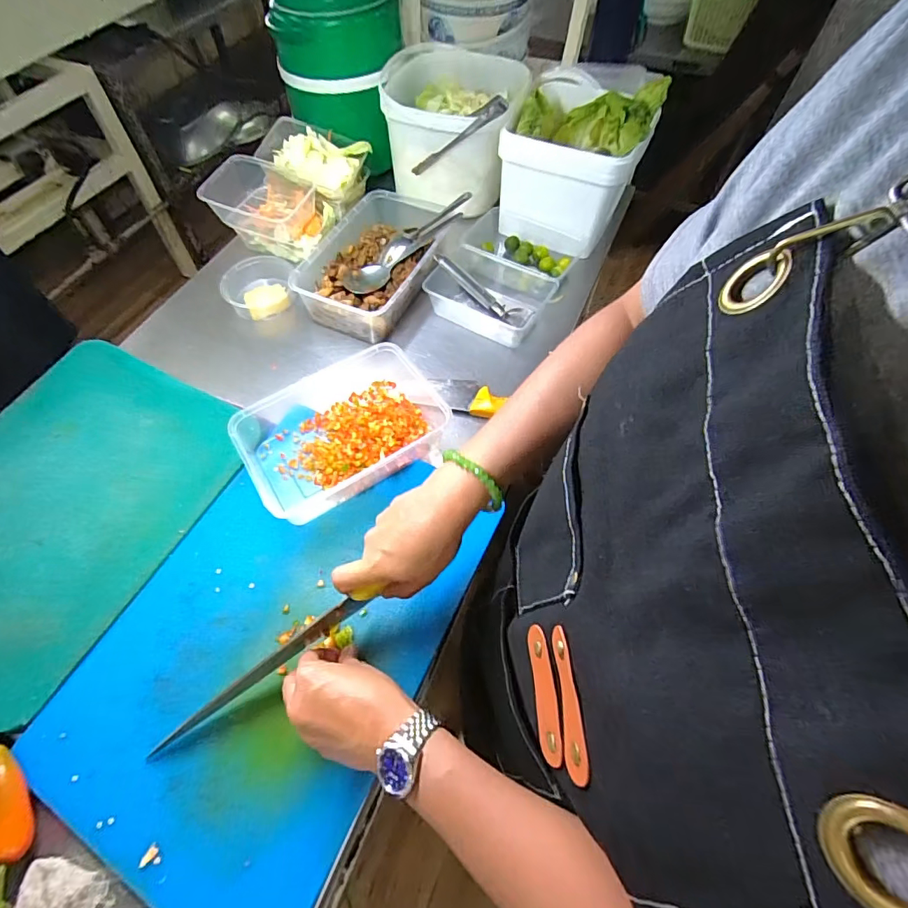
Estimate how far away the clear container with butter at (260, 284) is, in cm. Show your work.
Edges: (219, 287), (289, 287)
Real span across the view ≈ 11.0 cm
Span in the image = 289 - 219 = 70 px
Focal length ≈ 480 px
Depth = focal length · real span / span in the image = 480 · 11.0 / 70 = 75.4 cm
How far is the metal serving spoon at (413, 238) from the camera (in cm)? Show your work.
Edges: (346, 291), (470, 198)
Real span across the view ≈ 23.7 cm
Span in the image = √((470 - 346)² + (291 - 198)²) = 155 px
Depth = focal length · real span / span in the image = 480 · 23.7 / 155 = 73.4 cm
